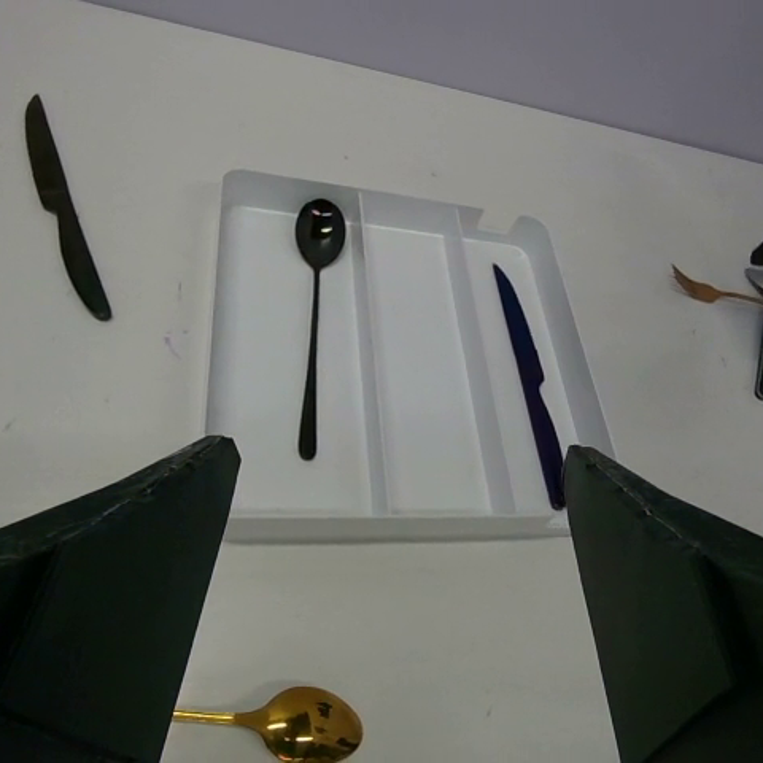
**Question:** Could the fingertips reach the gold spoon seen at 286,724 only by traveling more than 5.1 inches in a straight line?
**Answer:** yes

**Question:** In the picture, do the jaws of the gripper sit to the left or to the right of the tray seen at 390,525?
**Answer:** right

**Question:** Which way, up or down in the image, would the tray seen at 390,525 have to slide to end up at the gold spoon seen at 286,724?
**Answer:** down

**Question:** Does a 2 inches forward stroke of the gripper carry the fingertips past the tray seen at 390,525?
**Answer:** no

